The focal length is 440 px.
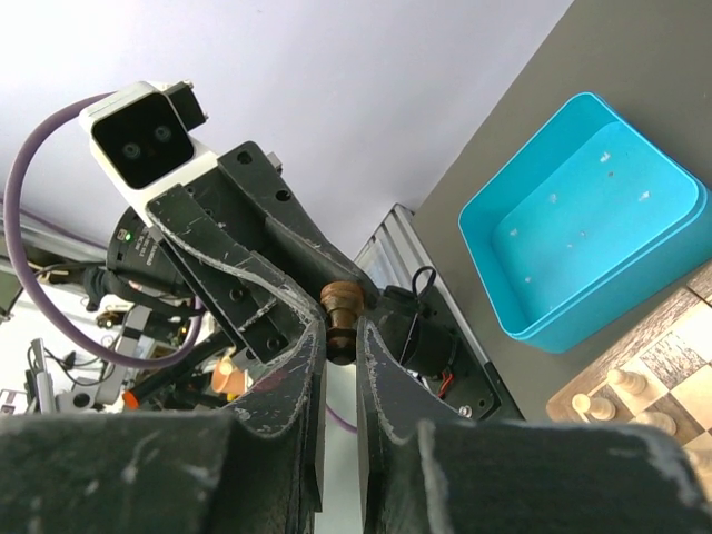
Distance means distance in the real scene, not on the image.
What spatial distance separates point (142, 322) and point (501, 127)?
0.645 metres

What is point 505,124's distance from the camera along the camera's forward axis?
22.99 inches

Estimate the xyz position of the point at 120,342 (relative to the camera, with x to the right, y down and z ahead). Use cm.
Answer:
(-38.8, 11.8, 71.4)

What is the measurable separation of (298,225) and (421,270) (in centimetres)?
43.1

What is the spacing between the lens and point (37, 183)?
605 millimetres

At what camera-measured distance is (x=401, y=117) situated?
2.159ft

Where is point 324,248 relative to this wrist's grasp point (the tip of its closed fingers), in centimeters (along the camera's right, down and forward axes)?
(-0.9, -2.9, 2.7)

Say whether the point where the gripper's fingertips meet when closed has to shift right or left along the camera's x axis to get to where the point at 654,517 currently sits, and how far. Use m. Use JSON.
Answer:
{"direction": "right", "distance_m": 0.025}

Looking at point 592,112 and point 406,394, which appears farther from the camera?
point 592,112

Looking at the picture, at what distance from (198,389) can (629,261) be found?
0.745 metres

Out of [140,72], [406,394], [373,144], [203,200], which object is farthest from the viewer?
[373,144]

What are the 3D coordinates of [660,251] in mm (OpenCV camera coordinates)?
(220, -13, 312)

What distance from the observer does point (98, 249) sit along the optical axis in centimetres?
66.5

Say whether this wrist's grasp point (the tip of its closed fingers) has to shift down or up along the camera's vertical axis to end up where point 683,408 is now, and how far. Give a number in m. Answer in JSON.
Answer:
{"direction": "down", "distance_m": 0.071}

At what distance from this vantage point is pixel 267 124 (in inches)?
24.92

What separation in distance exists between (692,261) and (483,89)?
425mm

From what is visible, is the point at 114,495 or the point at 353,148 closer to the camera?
the point at 114,495

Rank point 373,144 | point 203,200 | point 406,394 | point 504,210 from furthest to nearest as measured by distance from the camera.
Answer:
1. point 373,144
2. point 504,210
3. point 203,200
4. point 406,394

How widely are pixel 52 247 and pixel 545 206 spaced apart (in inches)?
26.77

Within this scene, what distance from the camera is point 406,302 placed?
450 millimetres

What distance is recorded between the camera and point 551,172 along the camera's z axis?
1.572 ft

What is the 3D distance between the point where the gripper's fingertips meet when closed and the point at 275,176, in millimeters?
103

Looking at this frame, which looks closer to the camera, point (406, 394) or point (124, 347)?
point (406, 394)

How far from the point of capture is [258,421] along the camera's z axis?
70 millimetres

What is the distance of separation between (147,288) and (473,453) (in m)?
0.340

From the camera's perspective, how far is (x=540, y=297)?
17.28 inches

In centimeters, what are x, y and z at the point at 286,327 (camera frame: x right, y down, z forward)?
(-3.4, 2.8, 21.2)
